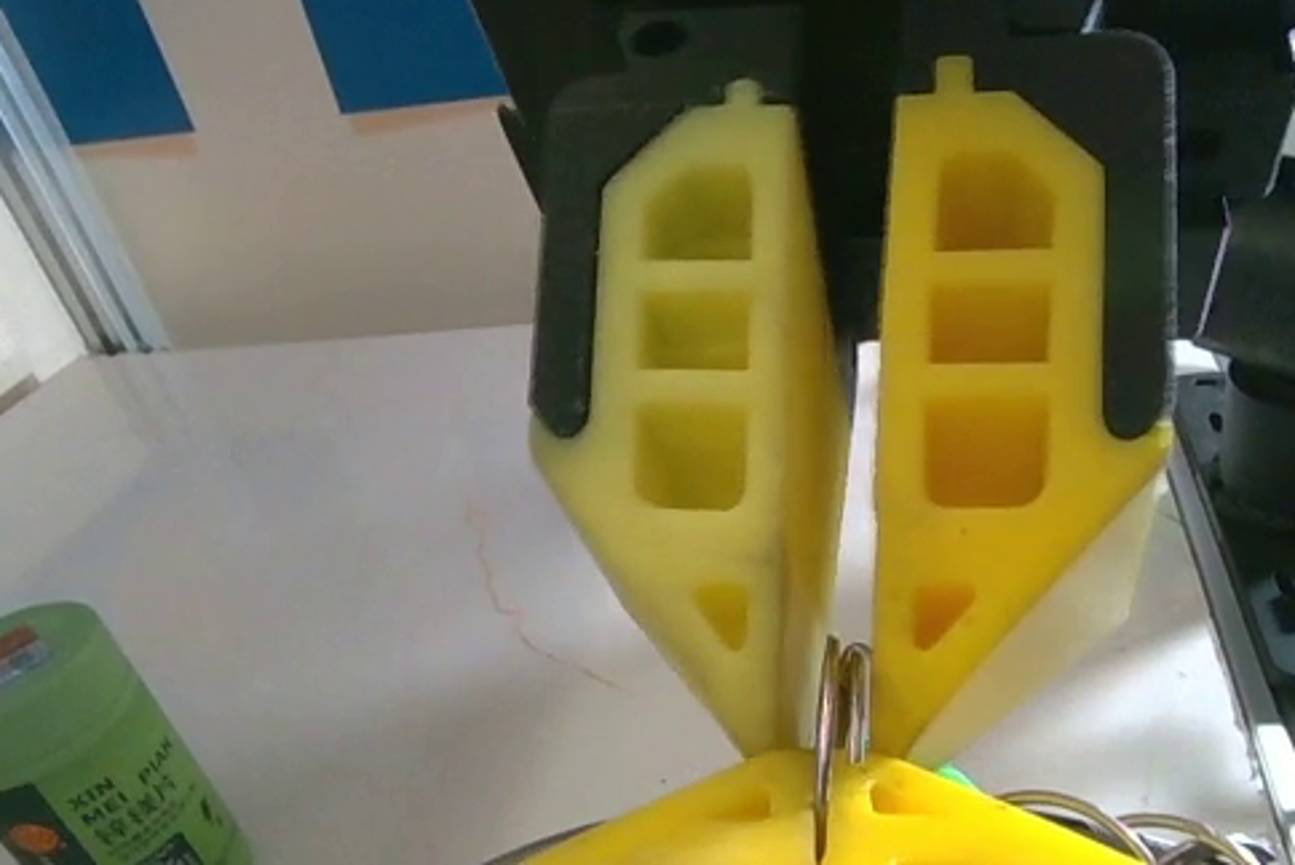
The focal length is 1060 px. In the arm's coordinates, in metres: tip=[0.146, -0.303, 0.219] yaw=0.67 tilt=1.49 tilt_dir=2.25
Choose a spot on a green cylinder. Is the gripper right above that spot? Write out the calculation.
Green cylinder: pixel (70, 764)
Where the gripper would land: (824, 805)
Gap right in the image ≈ -0.226 m
Gap up in the image ≈ 0.135 m
Image right, in the arm's axes = (cos(yaw), sin(yaw)) = (cos(0.67), sin(0.67)) = (0.784, 0.621)
Image up, in the arm's axes = (-sin(yaw), cos(yaw)) = (-0.621, 0.784)
Move = gap right × image right + gap up × image up = -0.226 × (0.784, 0.621) + 0.135 × (-0.621, 0.784) = (-0.261, -0.035) m
New position = tip + move = (0.146, -0.303) + (-0.261, -0.035) = (-0.115, -0.338) m
Length of the move = √((-0.261)² + (-0.035)²) = 0.263 m
Lined up (within 0.02 m)? 0.263 ≥ 0.02, so no
